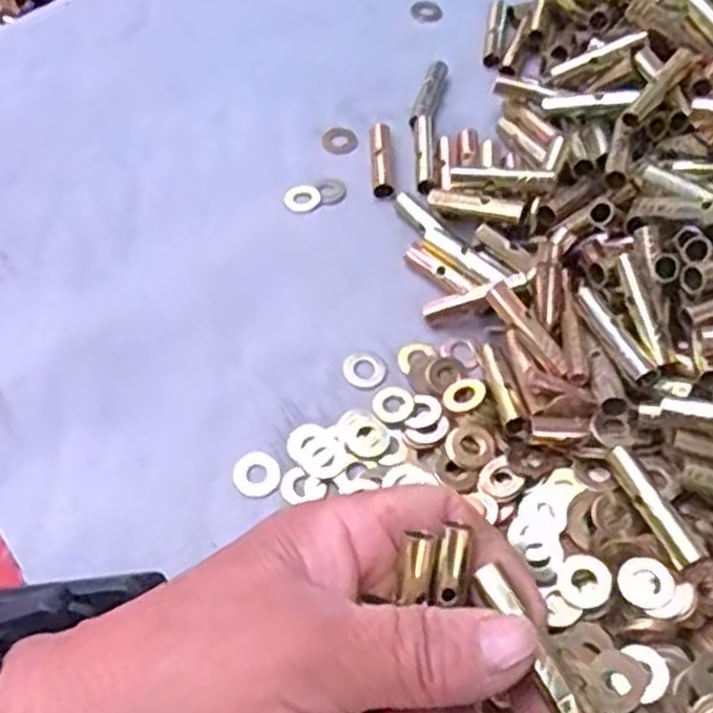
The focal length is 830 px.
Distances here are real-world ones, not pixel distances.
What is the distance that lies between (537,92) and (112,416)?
24.8 cm

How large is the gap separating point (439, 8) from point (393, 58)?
0.049 metres

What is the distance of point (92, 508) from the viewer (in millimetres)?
297

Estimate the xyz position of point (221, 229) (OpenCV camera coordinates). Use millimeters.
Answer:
(-60, -56, 367)

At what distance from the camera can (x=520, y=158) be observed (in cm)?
37.5

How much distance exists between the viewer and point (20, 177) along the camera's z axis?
372 mm

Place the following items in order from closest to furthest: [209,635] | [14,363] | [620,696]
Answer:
[209,635]
[620,696]
[14,363]

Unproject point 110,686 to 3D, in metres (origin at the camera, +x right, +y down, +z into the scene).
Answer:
(-0.057, 0.077, 0.191)

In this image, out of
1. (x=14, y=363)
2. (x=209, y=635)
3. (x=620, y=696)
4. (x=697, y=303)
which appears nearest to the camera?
(x=209, y=635)

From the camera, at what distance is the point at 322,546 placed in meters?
0.216

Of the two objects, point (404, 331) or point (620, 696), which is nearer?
point (620, 696)

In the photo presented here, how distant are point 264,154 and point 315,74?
0.200 ft

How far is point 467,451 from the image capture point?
1.006 feet

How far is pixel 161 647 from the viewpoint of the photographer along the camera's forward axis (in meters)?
0.194

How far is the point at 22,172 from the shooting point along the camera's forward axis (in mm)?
374

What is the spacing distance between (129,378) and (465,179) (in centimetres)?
16.5

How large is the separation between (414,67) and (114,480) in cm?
26.0

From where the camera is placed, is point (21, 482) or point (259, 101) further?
point (259, 101)

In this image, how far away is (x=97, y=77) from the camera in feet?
1.385

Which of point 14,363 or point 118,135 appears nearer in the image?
point 14,363

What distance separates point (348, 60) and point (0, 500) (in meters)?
0.273

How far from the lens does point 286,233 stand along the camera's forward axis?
1.207 feet

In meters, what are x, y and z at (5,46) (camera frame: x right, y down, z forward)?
(-0.184, -0.162, 0.432)
